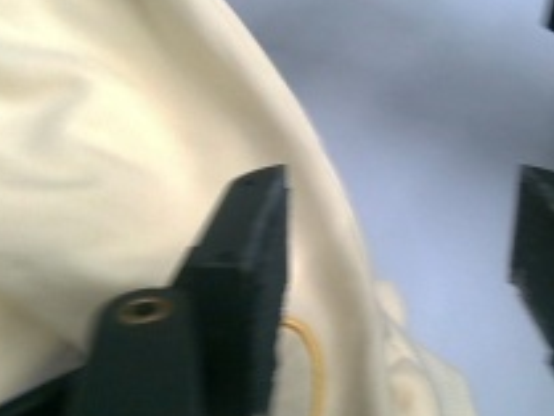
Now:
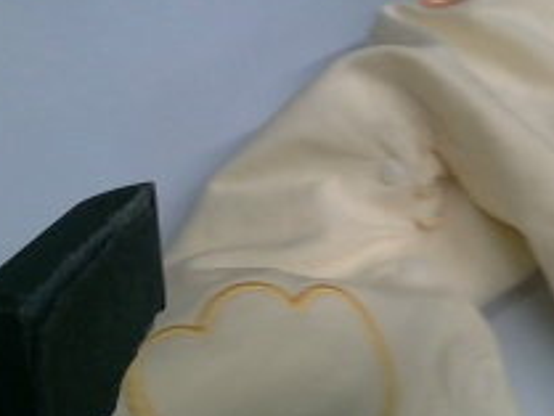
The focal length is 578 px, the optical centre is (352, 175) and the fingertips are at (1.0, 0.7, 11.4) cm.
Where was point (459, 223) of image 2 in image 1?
out of view
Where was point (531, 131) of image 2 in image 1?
out of view
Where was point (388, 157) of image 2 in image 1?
out of view
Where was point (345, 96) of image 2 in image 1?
out of view
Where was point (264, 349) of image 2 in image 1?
out of view
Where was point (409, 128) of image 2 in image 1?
out of view
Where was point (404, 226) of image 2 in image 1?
out of view
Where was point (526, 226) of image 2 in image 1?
out of view
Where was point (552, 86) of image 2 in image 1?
[33, 96]
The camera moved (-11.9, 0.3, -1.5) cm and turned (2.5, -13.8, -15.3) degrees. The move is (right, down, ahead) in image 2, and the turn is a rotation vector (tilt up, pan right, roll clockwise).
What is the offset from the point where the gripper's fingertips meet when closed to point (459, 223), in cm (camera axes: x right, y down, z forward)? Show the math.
Match in image 1: out of view, so can't triangulate
Estimated depth ≈ 21.8 cm
Right of the camera = (x − centre x) × depth ÷ focal length = (459 − 352) × 21.8 ÷ 578 = 4.0 cm
Down from the camera = (y − centre y) × depth ÷ focal length = (223 − 175) × 21.8 ÷ 578 = 1.8 cm
Offset = (right, down, depth) − fingertips = (4.0, 1.8, 21.8) − (1.0, 0.7, 11.4) = (3.0, 1.1, 10.4) cm
Would the fingertips close on that exact spot? no
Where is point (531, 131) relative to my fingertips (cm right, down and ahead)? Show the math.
Match in image 1: out of view, so can't triangulate
Estimated depth ≈ 18.9 cm
Right of the camera = (x − centre x) × depth ÷ focal length = (531 − 352) × 18.9 ÷ 578 = 5.9 cm
Down from the camera = (y − centre y) × depth ÷ focal length = (131 − 175) × 18.9 ÷ 578 = -1.4 cm
Offset = (right, down, depth) − fingertips = (5.9, -1.4, 18.9) − (1.0, 0.7, 11.4) = (4.9, -2.1, 7.5) cm
Would the fingertips close on that exact spot? no
